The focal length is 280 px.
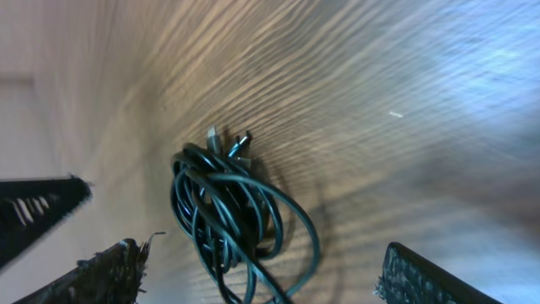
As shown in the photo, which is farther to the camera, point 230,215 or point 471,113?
point 230,215

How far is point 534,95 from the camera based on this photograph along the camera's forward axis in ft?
0.29

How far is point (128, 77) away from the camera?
313 millimetres

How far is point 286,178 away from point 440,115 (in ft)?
0.29

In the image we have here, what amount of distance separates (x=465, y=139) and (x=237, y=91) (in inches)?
5.08

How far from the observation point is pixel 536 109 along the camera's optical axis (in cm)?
8.8

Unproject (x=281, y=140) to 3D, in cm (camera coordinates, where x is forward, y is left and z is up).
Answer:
(16.8, -0.7, 0.7)

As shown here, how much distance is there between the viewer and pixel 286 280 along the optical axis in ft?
0.63

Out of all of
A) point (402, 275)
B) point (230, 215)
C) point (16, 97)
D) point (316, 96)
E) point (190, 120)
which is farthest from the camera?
point (16, 97)

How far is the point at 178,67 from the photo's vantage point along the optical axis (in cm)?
23.2

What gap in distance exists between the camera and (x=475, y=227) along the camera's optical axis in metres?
0.11

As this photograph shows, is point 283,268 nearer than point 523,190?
No

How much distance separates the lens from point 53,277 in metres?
0.77

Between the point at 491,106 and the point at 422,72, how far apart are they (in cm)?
2.6

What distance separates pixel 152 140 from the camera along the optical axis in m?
0.30

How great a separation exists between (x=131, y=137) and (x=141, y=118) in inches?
1.89

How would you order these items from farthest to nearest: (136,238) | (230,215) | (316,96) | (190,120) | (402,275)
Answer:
(136,238), (190,120), (230,215), (316,96), (402,275)

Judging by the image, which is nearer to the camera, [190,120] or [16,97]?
[190,120]

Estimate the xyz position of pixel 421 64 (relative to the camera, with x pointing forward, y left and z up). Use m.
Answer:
(0.108, -0.058, 0.033)

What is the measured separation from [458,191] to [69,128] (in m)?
0.72

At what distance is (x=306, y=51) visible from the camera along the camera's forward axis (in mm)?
142

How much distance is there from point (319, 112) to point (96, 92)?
1.296 feet

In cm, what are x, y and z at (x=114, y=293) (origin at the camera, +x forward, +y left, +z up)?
(7.9, 4.4, -4.0)
